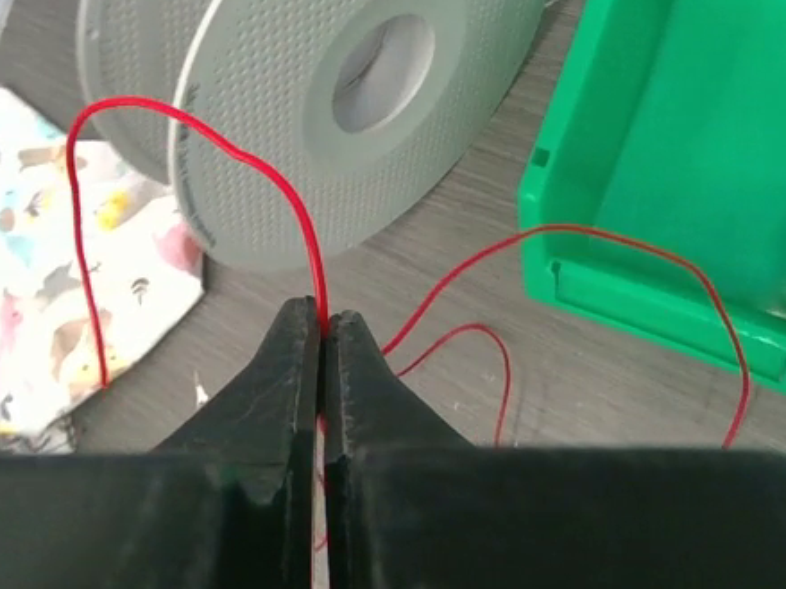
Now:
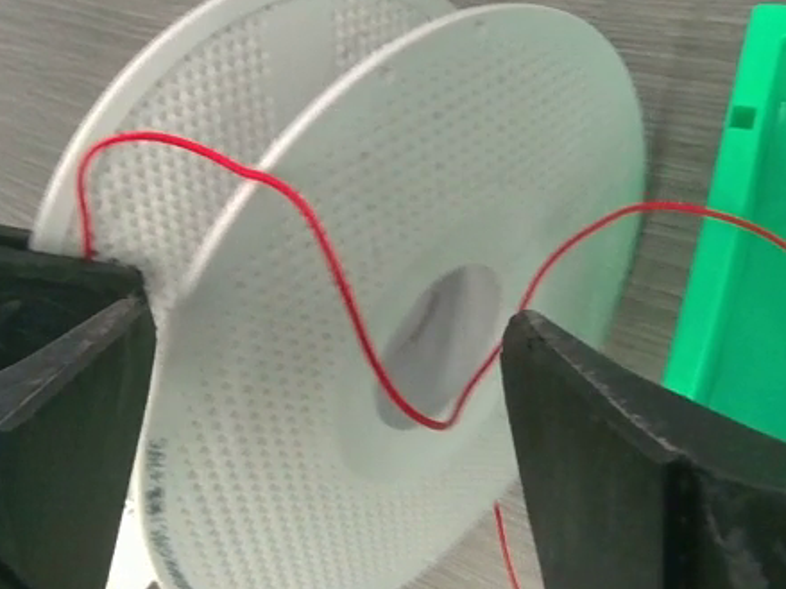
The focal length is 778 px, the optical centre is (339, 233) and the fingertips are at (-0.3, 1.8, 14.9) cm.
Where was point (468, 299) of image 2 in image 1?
[409, 44]
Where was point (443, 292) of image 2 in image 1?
[390, 36]
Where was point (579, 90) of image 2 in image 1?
out of view
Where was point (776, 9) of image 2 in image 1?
out of view
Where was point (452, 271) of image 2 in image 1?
[396, 17]
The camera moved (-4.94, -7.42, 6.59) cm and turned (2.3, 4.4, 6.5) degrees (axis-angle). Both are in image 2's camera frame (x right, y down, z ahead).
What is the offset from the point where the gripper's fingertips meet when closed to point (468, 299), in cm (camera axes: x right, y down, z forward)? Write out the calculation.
Same point in image 1: (409, 44)
Lens distortion: small
Without the rotation = (409, 44) rotated by (-2.3, -4.4, -6.5) degrees = (329, 74)
Parallax in y = 74 - 299 = -225 px
Pixels from centre = 74 - 233 = -159 px
Depth = (focal length * move down - pixels from centre * move ahead) / parallax = (778 * (-7.42) - (-159) * 6.59) / (-225) = (-5772.76 - (-1047.81)) / (-225) = -4724.95 / (-225) = 21.0 cm
Right of the camera = (x - centre x) * depth / focal length = (468 - 339) * 21.0 / 778 = 3.5 cm
Down from the camera = (y - centre y) * depth / focal length = (299 - 233) * 21.0 / 778 = 1.8 cm
From the fingertips = (right, down, depth) - fingertips = (3.5, 1.8, 21.0) - (-0.3, 1.8, 14.9) = (3.8, 0.0, 6.1) cm
Between the fingers? no
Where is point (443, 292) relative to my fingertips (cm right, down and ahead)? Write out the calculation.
Same point in image 1: (390, 36)
Lens distortion: small
Without the rotation = (390, 36) rotated by (-2.3, -4.4, -6.5) degrees = (309, 68)
Parallax in y = 68 - 292 = -224 px
Pixels from centre = 68 - 233 = -165 px
Depth = (focal length * move down - pixels from centre * move ahead) / parallax = (778 * (-7.42) - (-165) * 6.59) / (-224) = (-5772.76 - (-1087.35)) / (-224) = -4685.41 / (-224) = 20.9 cm
Right of the camera = (x - centre x) * depth / focal length = (443 - 339) * 20.9 / 778 = 2.8 cm
Down from the camera = (y - centre y) * depth / focal length = (292 - 233) * 20.9 / 778 = 1.6 cm
From the fingertips = (right, down, depth) - fingertips = (2.8, 1.6, 20.9) - (-0.3, 1.8, 14.9) = (3.1, -0.2, 6.0) cm
Between the fingers? no
